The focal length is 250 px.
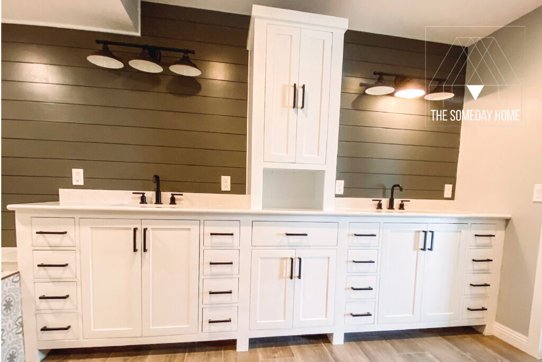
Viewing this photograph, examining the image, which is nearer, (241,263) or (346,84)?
(241,263)

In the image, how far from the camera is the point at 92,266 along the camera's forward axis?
158 cm

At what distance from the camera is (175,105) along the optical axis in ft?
6.64

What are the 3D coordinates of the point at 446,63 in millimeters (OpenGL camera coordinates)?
(1672, 1120, -2355)

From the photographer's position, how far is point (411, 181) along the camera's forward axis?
2344 mm

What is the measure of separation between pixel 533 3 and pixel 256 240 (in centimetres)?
264

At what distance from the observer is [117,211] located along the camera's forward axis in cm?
157

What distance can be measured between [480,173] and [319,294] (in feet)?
5.93

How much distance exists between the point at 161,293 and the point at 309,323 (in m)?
1.05

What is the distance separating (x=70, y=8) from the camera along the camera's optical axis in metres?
1.73

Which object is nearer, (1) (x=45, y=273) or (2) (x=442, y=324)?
(1) (x=45, y=273)

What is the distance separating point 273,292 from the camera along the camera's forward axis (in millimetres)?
1737

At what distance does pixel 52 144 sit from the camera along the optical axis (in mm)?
1927

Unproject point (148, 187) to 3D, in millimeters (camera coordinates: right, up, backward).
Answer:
(-995, -56, -2016)

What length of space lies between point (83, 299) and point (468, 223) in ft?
9.18

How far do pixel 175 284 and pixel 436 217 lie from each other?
1.95 m

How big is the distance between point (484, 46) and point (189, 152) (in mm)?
2767

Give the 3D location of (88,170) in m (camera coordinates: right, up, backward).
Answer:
(-1.45, 0.08, -1.96)

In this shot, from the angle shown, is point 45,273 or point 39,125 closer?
point 45,273

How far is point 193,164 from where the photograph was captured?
206 cm

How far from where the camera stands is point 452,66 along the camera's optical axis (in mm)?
2367
